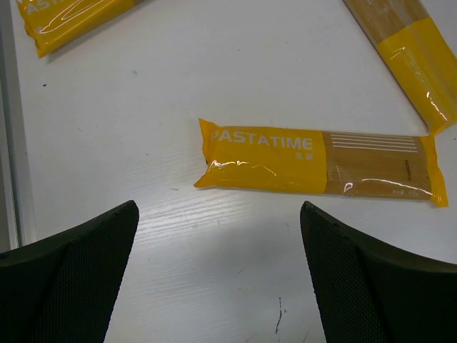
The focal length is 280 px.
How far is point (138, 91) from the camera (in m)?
0.37
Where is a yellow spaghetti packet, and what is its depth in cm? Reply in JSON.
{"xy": [265, 158], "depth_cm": 32.3}
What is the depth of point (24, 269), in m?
0.07
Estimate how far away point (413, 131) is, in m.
0.37
